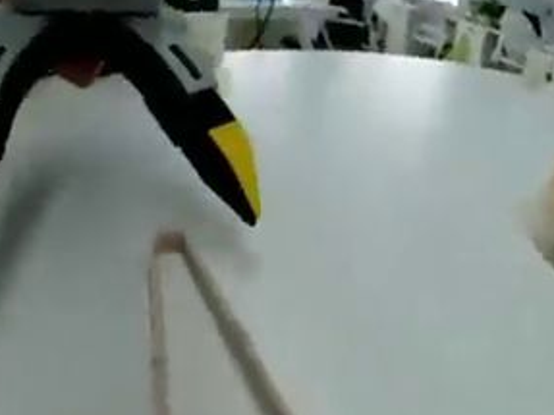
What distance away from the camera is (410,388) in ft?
0.459

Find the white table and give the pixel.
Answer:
(427, 273)

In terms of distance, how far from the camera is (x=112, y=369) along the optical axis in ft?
0.458

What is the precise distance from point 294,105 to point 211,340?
307 mm

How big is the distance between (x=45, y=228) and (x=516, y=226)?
30.3 cm

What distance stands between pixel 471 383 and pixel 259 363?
8.8 centimetres

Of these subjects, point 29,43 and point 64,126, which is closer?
point 29,43

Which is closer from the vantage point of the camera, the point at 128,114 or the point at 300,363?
the point at 300,363

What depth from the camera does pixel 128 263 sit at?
0.638ft

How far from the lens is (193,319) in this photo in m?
0.165

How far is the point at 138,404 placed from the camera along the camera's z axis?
128 millimetres

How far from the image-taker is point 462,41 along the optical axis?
344.1 centimetres

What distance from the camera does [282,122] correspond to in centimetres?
37.1

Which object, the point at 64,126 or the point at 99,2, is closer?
the point at 99,2

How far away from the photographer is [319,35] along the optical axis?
2204mm

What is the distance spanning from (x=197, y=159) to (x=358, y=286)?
98mm

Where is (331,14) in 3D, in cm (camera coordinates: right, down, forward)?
(30.7, -106.0, 204.9)

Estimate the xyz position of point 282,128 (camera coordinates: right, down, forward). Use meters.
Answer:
(0.006, -0.070, 0.357)
